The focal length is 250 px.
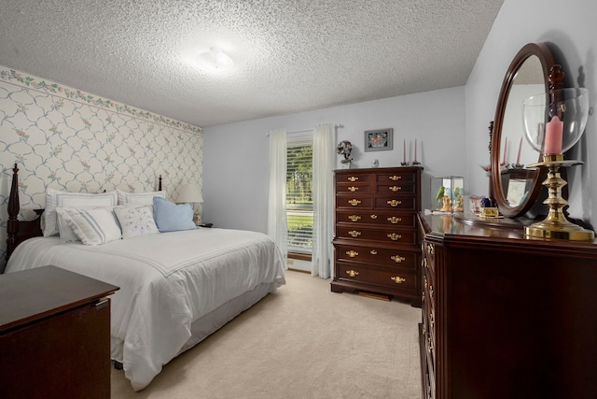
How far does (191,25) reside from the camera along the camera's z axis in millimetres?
1851

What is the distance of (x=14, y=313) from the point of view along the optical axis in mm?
771

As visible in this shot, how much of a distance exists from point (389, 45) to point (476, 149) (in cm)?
129

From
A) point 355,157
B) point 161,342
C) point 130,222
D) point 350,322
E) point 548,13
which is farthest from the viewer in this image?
point 355,157

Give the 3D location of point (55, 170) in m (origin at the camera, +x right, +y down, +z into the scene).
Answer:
(-2.79, -0.33, 2.84)

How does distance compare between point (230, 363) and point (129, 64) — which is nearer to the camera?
point (230, 363)

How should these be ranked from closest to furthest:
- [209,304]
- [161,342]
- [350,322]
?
[161,342]
[209,304]
[350,322]

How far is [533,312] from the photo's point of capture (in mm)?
700

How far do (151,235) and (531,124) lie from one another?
3.18 metres

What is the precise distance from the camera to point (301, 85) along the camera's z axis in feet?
9.52

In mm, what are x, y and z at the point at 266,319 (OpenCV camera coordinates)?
(-309, 1147, 2375)

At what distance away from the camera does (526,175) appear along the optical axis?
3.64 feet

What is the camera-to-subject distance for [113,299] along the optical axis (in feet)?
5.46

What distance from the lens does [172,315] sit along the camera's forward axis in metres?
1.64

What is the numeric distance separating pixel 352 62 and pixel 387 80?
629 mm

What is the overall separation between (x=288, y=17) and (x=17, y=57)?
2610 millimetres

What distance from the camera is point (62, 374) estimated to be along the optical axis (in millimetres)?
849

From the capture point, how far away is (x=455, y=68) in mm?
2521

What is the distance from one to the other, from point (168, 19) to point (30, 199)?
251 cm

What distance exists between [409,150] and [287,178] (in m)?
1.82

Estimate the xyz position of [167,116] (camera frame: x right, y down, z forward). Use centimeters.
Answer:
(-213, -135, 403)

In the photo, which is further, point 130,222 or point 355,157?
point 355,157
